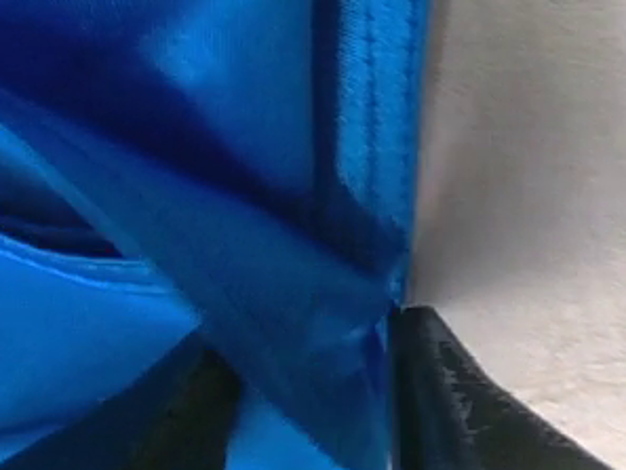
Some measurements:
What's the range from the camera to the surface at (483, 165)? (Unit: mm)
131 mm
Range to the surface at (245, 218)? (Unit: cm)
12.6 cm
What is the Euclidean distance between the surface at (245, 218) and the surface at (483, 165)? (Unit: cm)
3.5 cm
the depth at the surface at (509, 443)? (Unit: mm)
93 mm
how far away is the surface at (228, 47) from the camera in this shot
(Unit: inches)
4.5 in
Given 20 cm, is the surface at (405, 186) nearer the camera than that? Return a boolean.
True
